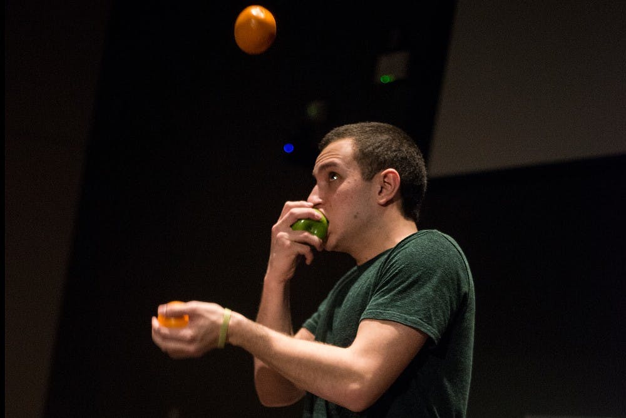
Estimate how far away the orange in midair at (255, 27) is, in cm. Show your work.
Edges: (255, 5), (255, 55)
Physical size ~ 17.4 cm
Size in pixels = 55 - 5 = 50 px
Focal length ~ 1190 px
Distance = focal length * physical size / size in pixels = 1190 * 17.4 / 50 = 414.1 cm
